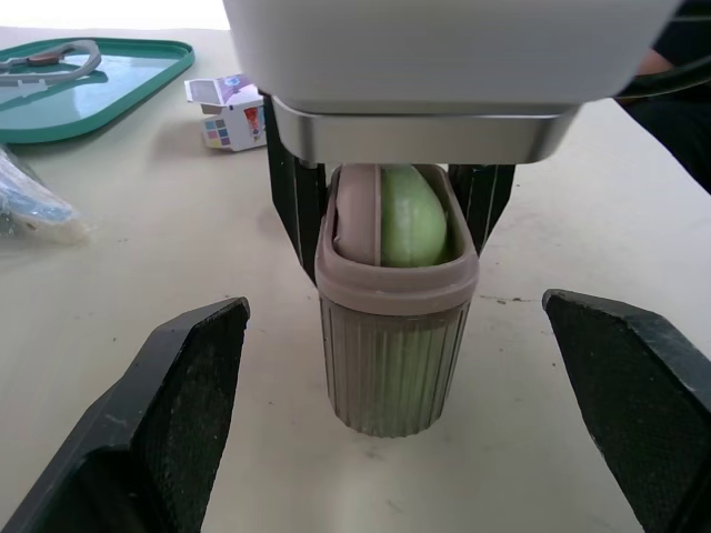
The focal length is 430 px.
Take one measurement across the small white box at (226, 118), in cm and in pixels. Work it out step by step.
True span ≈ 5.4 cm
Endpoints: (222, 77), (230, 149)
Apparent span = sqrt((230 - 222)^2 + (149 - 77)^2) = 72 px
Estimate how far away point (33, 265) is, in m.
0.223
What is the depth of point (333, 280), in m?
0.101
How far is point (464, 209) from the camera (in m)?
0.132
